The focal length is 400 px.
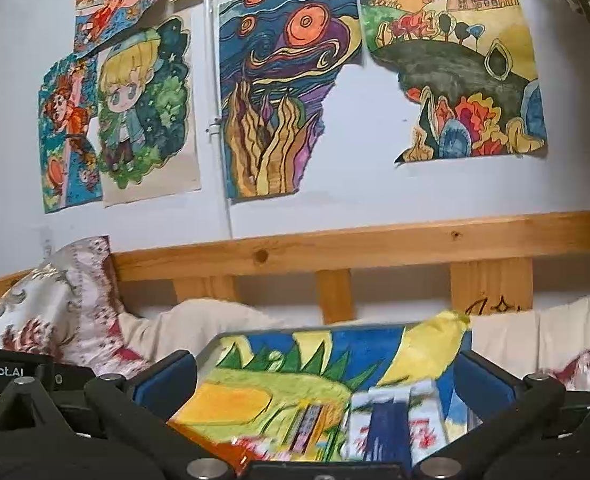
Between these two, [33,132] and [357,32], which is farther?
[33,132]

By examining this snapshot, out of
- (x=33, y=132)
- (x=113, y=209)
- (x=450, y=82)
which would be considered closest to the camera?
(x=450, y=82)

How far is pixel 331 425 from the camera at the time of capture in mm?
371

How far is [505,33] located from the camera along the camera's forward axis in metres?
0.490

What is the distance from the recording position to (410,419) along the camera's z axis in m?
0.348

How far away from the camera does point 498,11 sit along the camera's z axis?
488mm

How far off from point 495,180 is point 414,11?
0.297m

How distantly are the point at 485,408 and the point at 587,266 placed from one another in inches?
20.21

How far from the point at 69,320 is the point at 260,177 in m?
0.389

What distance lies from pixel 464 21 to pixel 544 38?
0.431ft

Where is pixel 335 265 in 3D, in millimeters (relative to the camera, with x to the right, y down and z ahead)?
(58, 36, 566)

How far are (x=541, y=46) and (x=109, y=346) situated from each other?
810 mm

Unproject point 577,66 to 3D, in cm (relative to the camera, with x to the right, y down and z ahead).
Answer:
(42.8, -27.6, 45.7)

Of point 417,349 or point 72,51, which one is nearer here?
point 417,349

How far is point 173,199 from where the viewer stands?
0.731 meters

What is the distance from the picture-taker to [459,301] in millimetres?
513

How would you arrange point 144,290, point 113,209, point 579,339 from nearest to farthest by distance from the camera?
point 579,339 → point 144,290 → point 113,209

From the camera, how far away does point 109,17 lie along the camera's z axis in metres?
0.736

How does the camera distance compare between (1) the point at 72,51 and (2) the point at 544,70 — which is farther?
(1) the point at 72,51

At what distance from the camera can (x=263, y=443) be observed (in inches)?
14.64

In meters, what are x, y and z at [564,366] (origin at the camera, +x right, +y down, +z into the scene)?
(0.272, 0.127, 0.322)

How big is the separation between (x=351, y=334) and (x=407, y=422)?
0.641ft

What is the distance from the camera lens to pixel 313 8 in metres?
0.592
